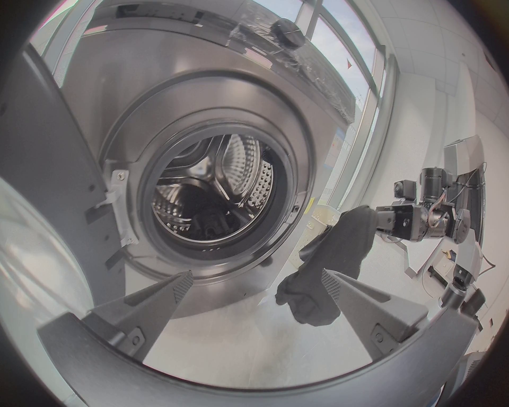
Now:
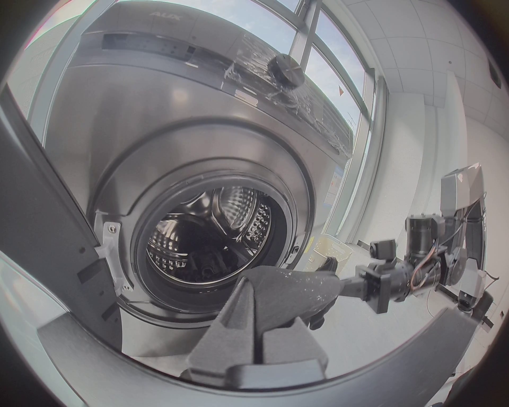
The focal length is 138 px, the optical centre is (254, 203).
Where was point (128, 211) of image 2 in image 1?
[137, 158]
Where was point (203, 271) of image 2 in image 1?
[206, 231]
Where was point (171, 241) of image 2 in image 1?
[175, 207]
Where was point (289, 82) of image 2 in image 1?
[291, 43]
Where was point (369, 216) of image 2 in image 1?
[371, 193]
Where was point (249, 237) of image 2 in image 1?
[251, 202]
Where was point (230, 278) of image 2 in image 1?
[233, 237]
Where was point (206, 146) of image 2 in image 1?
[212, 96]
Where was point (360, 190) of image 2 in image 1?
[363, 167]
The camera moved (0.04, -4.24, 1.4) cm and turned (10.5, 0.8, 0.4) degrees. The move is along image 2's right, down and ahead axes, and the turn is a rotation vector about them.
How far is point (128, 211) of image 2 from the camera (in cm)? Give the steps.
Same point in image 1: (137, 158)
Lens distortion: too large to triangulate
Estimated depth ≈ 13.4 cm
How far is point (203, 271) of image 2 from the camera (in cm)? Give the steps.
Same point in image 1: (206, 231)
Lens distortion: too large to triangulate
Estimated depth ≈ 36.7 cm
